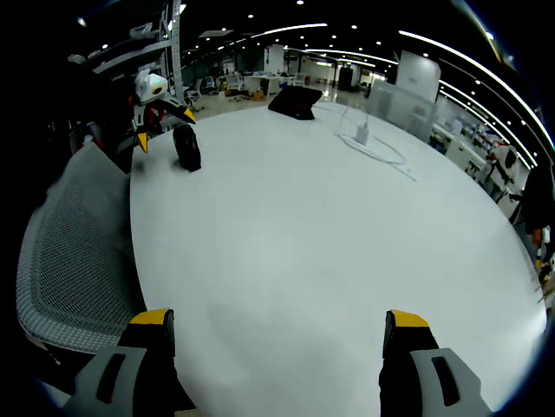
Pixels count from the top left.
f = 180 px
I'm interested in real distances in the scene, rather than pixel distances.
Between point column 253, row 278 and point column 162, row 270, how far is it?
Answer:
12.0 cm.
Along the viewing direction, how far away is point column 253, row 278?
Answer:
19.9 cm.
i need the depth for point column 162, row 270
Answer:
19.5 cm.
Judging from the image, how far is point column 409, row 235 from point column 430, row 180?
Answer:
29.9 cm.
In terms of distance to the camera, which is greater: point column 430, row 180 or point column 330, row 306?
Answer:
Point column 430, row 180.
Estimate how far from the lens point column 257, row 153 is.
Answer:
39.6 cm.
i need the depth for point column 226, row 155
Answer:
38.6 cm.
